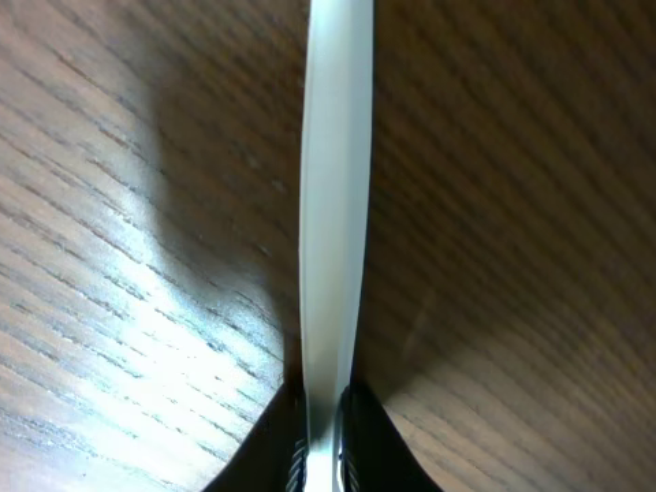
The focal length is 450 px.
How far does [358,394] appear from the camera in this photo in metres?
0.083

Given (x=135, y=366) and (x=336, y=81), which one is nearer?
(x=336, y=81)

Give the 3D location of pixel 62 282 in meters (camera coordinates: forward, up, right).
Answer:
(0.081, -0.007, -0.049)

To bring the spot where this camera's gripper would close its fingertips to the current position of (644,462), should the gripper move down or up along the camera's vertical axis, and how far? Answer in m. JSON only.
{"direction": "down", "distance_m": 0.018}

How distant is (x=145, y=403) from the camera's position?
0.095 m

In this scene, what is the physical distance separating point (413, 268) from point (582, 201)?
31 mm

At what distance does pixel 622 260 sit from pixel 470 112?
0.041 meters

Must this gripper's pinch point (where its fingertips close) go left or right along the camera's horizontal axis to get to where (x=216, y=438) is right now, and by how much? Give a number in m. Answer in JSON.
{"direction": "left", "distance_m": 0.023}

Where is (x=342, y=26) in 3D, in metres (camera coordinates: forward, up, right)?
(0.062, 0.031, 0.002)

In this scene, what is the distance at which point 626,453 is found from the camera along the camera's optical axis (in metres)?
0.105

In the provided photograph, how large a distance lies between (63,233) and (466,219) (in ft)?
0.231

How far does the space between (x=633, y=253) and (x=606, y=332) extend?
18 millimetres

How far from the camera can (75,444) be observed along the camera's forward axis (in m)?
0.101

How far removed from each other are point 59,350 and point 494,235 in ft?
0.286

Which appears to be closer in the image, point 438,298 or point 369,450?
point 369,450

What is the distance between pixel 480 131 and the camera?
70mm

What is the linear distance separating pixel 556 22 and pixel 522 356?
61mm

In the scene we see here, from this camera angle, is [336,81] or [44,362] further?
[44,362]

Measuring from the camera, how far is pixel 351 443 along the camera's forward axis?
0.070 metres

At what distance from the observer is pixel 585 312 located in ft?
0.283

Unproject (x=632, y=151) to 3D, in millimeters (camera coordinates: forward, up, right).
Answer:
(72, 15, 49)

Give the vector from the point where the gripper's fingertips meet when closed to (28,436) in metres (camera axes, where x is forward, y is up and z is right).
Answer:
(0.005, -0.010, -0.066)

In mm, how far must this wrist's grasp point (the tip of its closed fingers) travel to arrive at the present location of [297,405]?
12

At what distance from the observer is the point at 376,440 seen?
0.066 meters

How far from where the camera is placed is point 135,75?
0.214ft
